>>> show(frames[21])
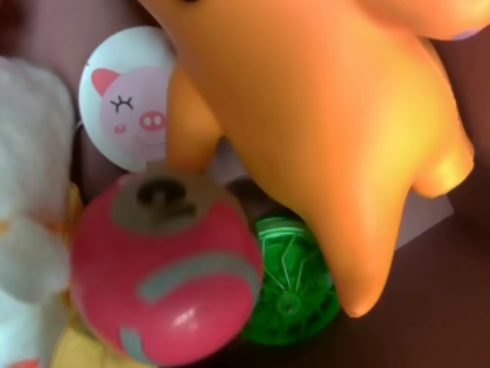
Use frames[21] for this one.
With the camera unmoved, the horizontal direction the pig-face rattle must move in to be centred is right.
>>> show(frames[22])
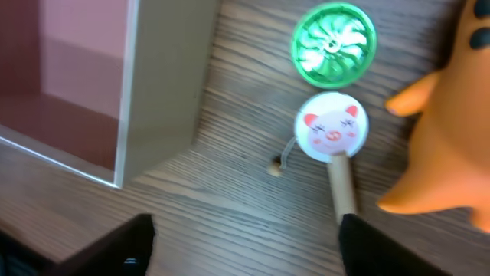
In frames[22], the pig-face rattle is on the right.
